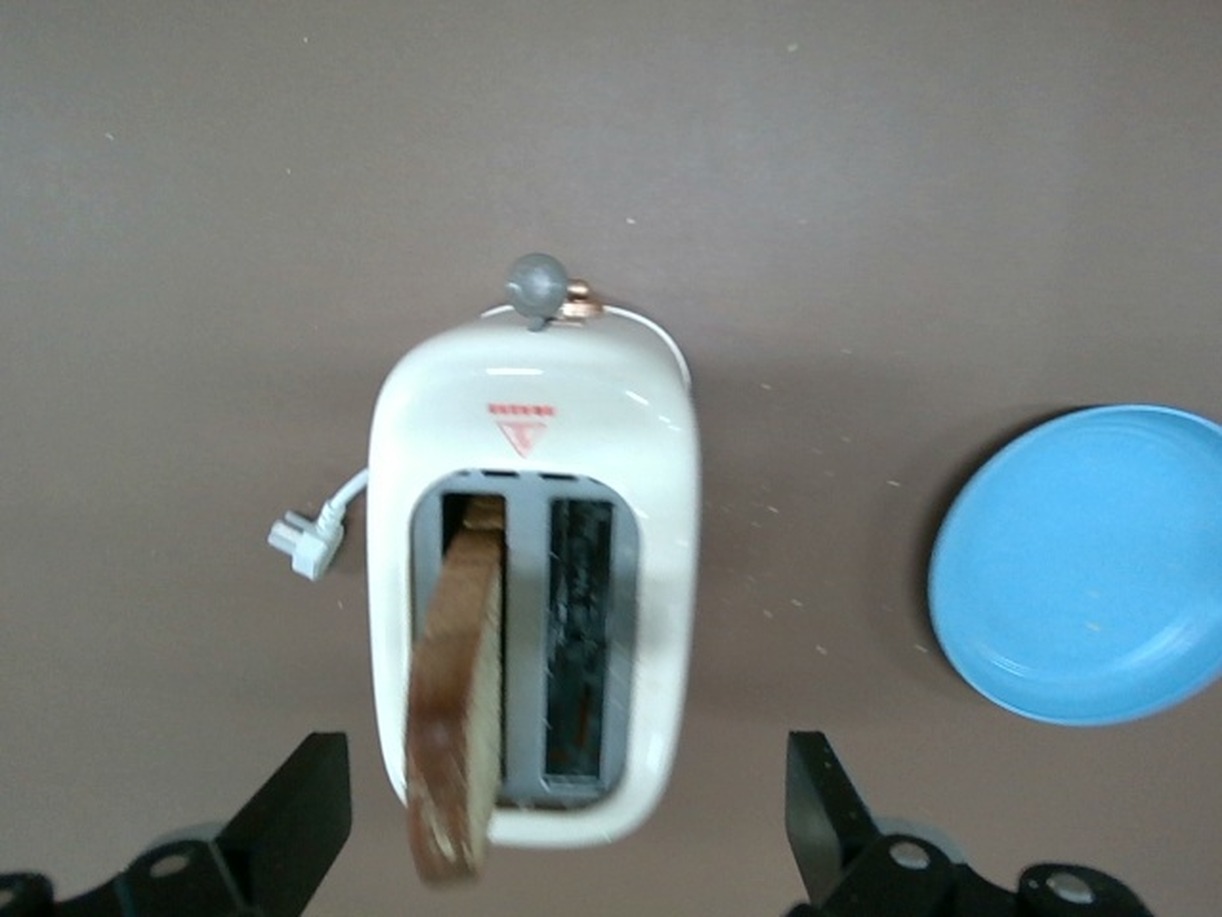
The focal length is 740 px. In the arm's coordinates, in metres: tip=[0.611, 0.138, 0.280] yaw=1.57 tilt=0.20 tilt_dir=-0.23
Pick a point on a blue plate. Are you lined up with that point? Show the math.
Blue plate: pixel (1075, 577)
Going straight down, the gripper lands at: (605, 527)
Error right in the picture ≈ 0.273 m
Error up in the picture ≈ -0.090 m
Picture right, in the arm's axes = (cos(yaw), sin(yaw)) = (cos(1.57), sin(1.57)) = (0.001, 1.000)
Picture up, in the arm's axes = (-sin(yaw), cos(yaw)) = (-1.000, 0.001)
Move = error right × picture right + error up × picture up = 0.273 × (0.001, 1.000) + (-0.090) × (-1.000, 0.001) = (0.090, 0.273) m
New position = tip + move = (0.611, 0.138) + (0.090, 0.273) = (0.701, 0.411) m
Length of the move = √(0.090² + 0.273²) = 0.287 m
Lined up (within 0.02 m)? 0.287 ≥ 0.02, so no
